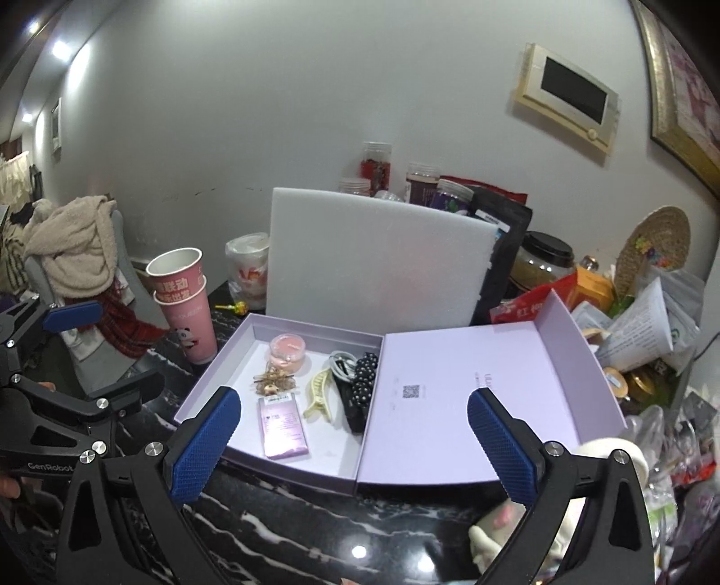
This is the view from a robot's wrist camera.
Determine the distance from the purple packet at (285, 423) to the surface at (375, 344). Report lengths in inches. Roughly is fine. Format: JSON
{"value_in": 7}
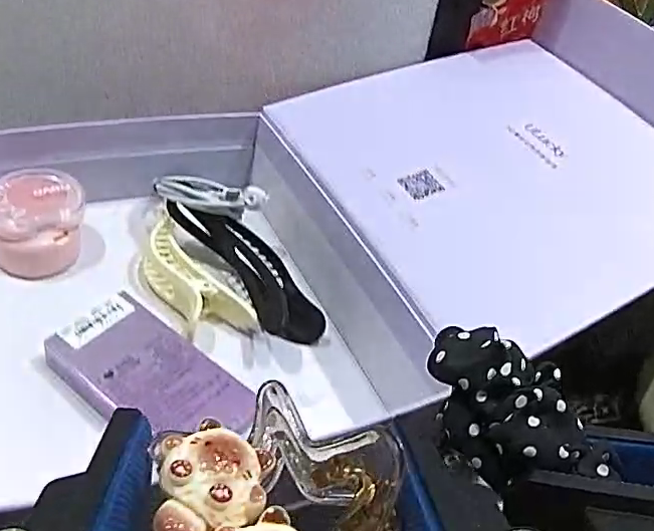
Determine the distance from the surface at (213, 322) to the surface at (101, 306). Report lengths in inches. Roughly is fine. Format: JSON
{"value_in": 2}
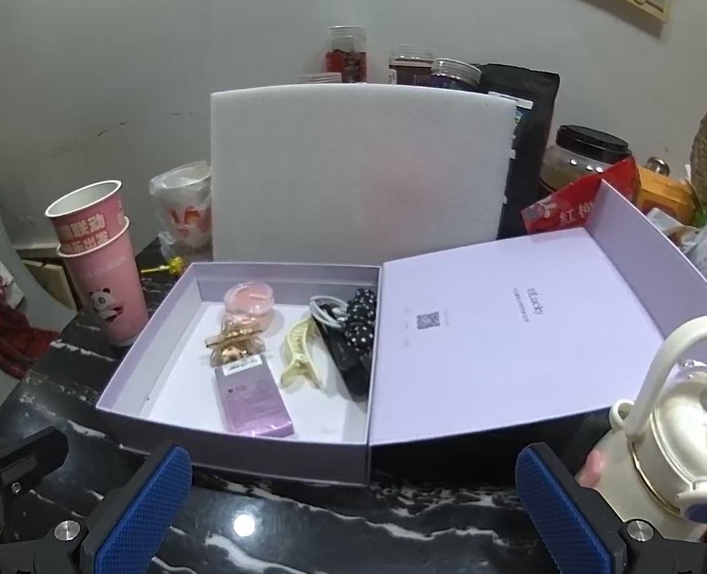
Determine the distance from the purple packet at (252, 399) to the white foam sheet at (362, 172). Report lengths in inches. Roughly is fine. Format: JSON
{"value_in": 10}
